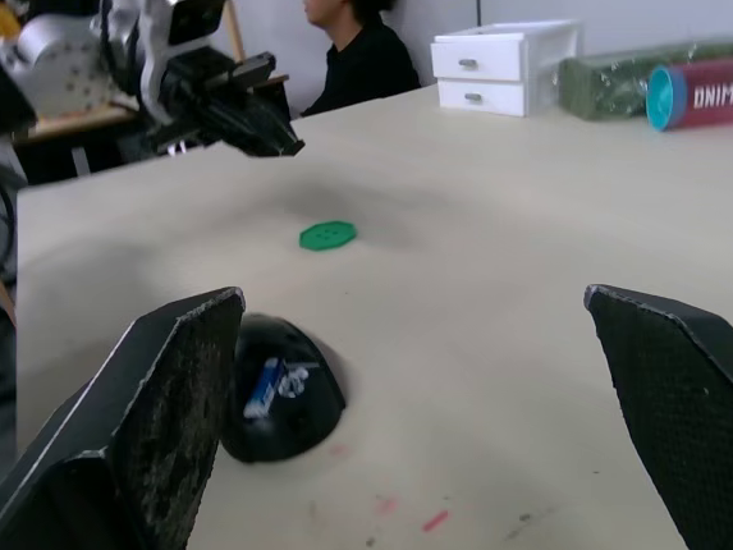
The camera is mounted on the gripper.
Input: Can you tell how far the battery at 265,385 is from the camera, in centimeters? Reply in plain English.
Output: The distance from the camera to the battery at 265,385 is 22.7 centimeters.
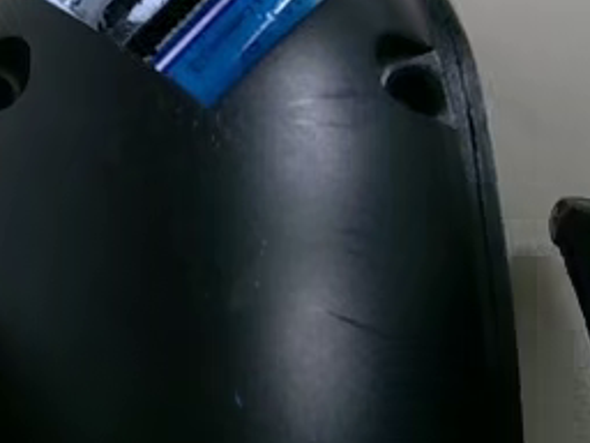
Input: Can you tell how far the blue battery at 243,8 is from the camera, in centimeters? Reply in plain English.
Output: The distance from the camera to the blue battery at 243,8 is 9.5 centimeters.
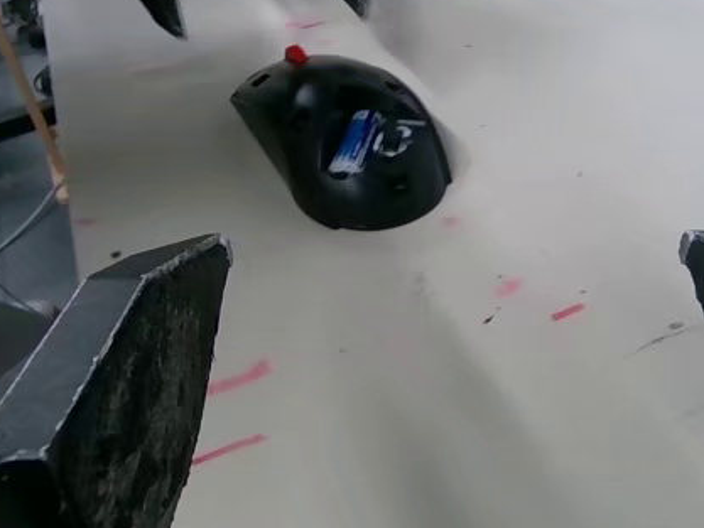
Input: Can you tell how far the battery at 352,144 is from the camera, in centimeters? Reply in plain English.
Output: The distance from the camera to the battery at 352,144 is 23.7 centimeters.
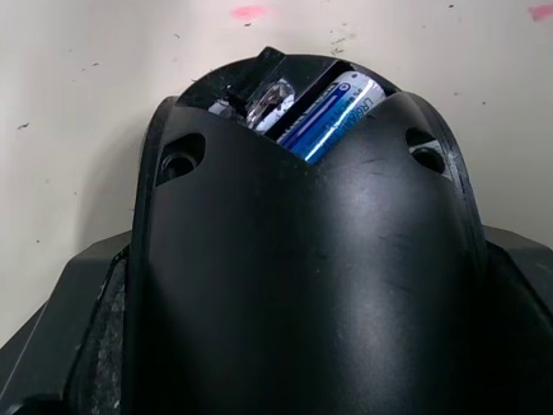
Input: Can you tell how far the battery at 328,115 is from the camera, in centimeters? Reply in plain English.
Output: The distance from the camera to the battery at 328,115 is 8.9 centimeters.
